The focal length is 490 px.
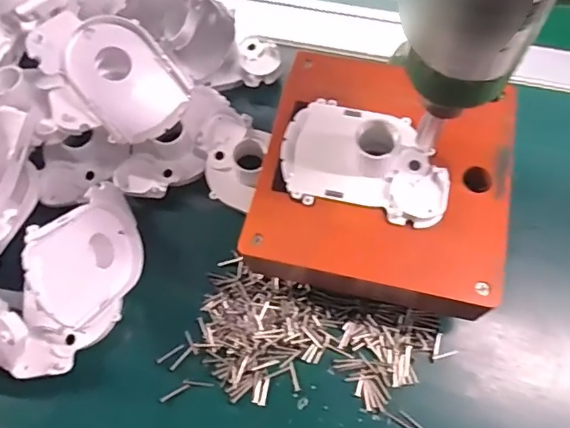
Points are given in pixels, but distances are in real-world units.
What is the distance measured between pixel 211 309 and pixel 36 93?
20.5 cm

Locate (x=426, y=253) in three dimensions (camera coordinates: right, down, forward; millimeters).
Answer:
(82, 23, 285)

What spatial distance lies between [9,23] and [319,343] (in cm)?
31.5

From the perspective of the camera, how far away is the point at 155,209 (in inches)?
14.68

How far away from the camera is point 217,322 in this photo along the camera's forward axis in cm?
34.1

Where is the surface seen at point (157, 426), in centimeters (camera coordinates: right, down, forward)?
(-8.1, 13.5, 32.4)

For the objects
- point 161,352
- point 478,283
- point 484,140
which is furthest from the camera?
point 161,352

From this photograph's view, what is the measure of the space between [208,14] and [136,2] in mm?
54

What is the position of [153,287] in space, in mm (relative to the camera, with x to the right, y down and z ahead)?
(-92, 51, 354)

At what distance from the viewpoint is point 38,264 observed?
286 millimetres

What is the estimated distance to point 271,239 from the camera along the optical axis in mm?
293

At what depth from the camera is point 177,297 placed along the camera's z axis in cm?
35.2

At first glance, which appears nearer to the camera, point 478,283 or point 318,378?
point 478,283

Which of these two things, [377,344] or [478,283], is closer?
[478,283]

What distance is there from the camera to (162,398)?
328mm

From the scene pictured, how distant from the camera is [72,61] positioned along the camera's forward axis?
332mm

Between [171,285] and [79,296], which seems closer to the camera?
[79,296]

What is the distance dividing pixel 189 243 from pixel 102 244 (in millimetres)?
58

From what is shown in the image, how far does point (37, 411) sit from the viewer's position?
329 mm

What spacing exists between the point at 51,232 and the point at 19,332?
6.4 cm

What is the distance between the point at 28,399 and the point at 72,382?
2.8 centimetres

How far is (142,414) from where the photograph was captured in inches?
12.87

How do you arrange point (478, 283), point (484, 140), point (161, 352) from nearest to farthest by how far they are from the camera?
point (478, 283)
point (484, 140)
point (161, 352)
